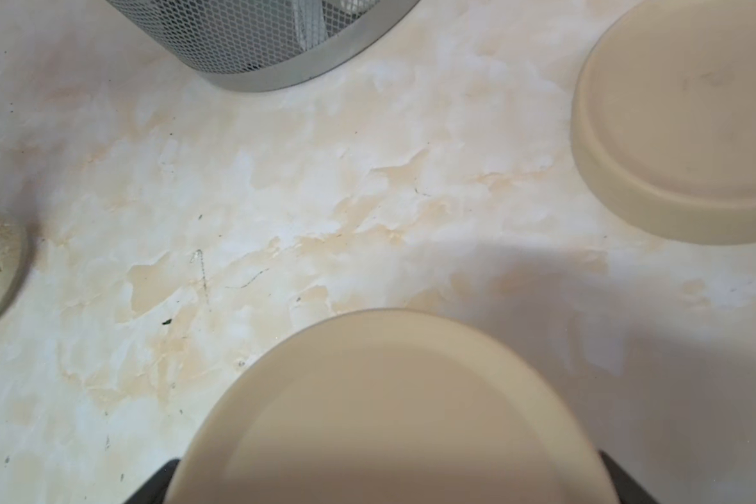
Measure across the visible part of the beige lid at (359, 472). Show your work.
Real span ≈ 7.3 cm
Edge pixels: (176, 472), (605, 472)
Span in pixels = 605 - 176 = 429 px
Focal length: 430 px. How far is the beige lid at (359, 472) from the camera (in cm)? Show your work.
Distance = focal length * real span / span in pixels = 430 * 7.3 / 429 = 7.3 cm
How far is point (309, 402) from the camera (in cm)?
8.0
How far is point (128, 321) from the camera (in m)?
0.231
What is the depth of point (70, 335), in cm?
24.6
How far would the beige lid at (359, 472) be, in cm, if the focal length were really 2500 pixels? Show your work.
Distance = focal length * real span / span in pixels = 2500 * 7.3 / 429 = 42.5 cm
